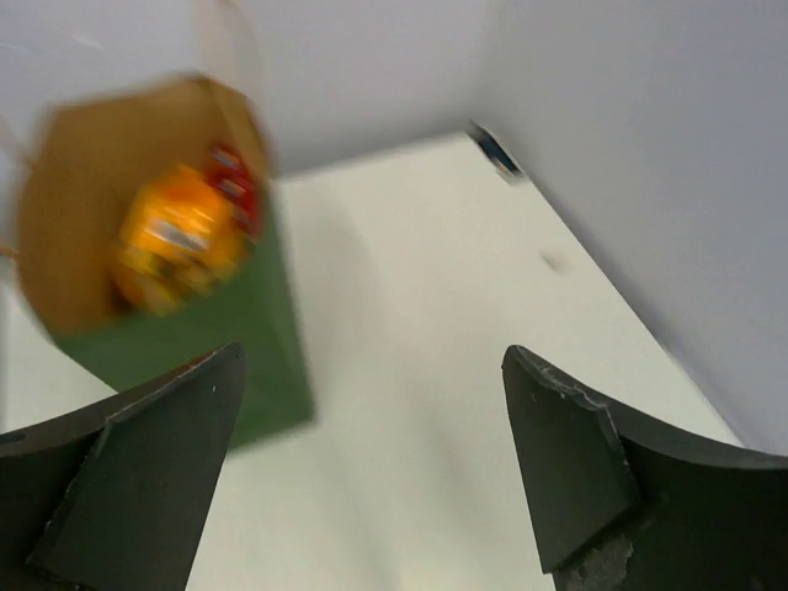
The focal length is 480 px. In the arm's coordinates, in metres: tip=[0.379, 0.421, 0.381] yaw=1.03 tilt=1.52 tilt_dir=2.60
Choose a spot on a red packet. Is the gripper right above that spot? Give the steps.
Red packet: pixel (234, 185)
Going straight down, the gripper lands at: (363, 550)
Error right in the picture ~ -0.117 m
Error up in the picture ~ 0.232 m
Picture right, in the arm's axes = (cos(yaw), sin(yaw)) = (cos(1.03), sin(1.03)) = (0.515, 0.857)
Picture up, in the arm's axes = (-sin(yaw), cos(yaw)) = (-0.857, 0.515)
Move = error right * picture right + error up * picture up = -0.117 * (0.515, 0.857) + 0.232 * (-0.857, 0.515) = (-0.259, 0.019) m
Target = tip + move = (0.379, 0.421) + (-0.259, 0.019) = (0.120, 0.440) m
Length of the move = sqrt((-0.259)**2 + 0.019**2) = 0.260 m
Lined up (within 0.02 m)? 0.260 >= 0.02, so no
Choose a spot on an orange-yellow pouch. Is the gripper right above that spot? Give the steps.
Orange-yellow pouch: pixel (180, 240)
Going straight down, the gripper lands at: (363, 550)
Error right in the picture ~ -0.142 m
Error up in the picture ~ 0.164 m
Picture right, in the arm's axes = (cos(yaw), sin(yaw)) = (cos(1.03), sin(1.03)) = (0.515, 0.857)
Picture up, in the arm's axes = (-sin(yaw), cos(yaw)) = (-0.857, 0.515)
Move = error right * picture right + error up * picture up = -0.142 * (0.515, 0.857) + 0.164 * (-0.857, 0.515) = (-0.214, -0.037) m
Target = tip + move = (0.379, 0.421) + (-0.214, -0.037) = (0.165, 0.384) m
Length of the move = sqrt((-0.214)**2 + (-0.037)**2) = 0.217 m
Lined up (within 0.02 m)? 0.217 >= 0.02, so no
